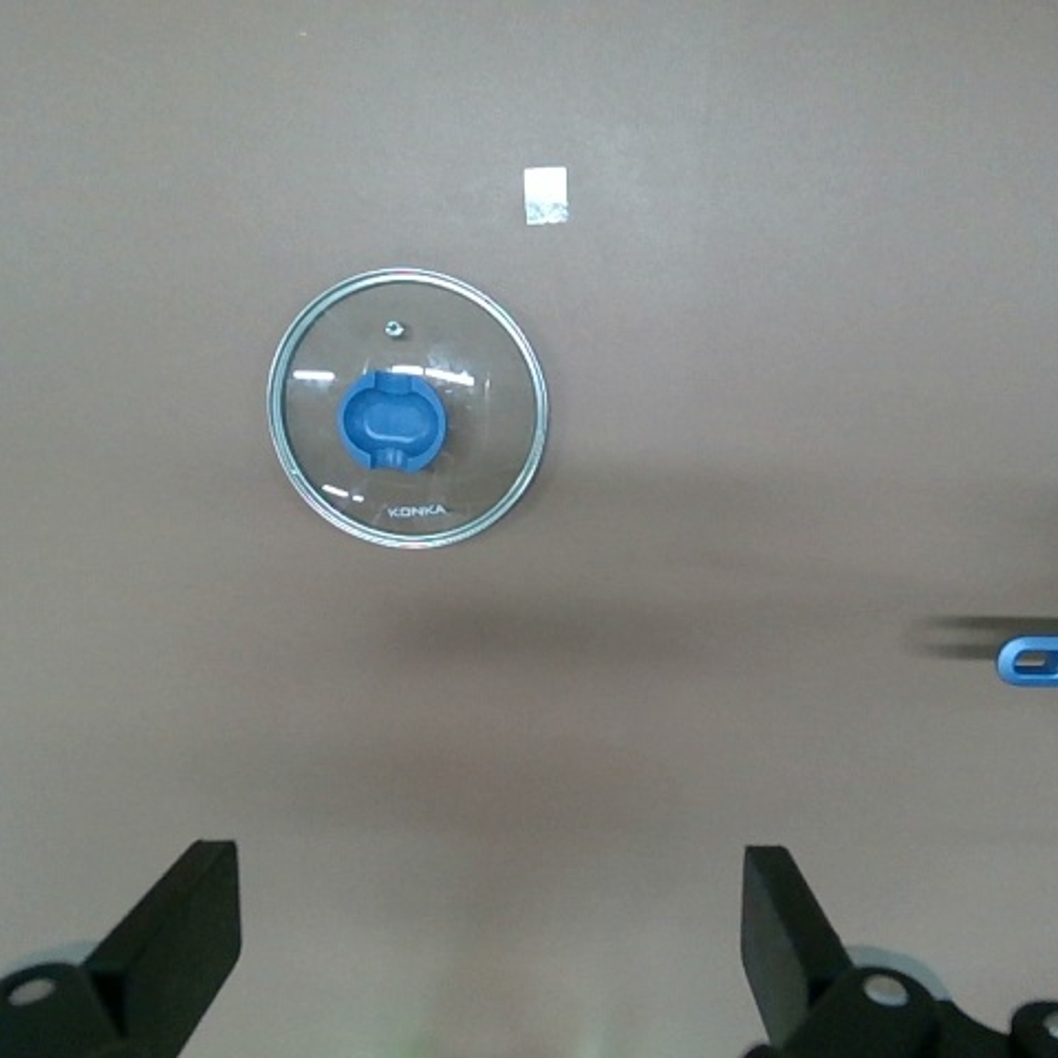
Input: Calculate the distance from the small white tag near column 543, row 197 to the lid near column 406, row 433. Use a full sentence.
Output: distance from the small white tag to the lid is roughly 0.160 m
Input: Estimate the lid's real width, not how big it looks in the image. Use a full sentence.
Output: To fit around the lid, the fingers should spread 0.170 m.
Input: For this image, determine the depth of the lid. Use a full sentence.
Output: From the viewpoint of this photo, the lid is 0.491 m away.
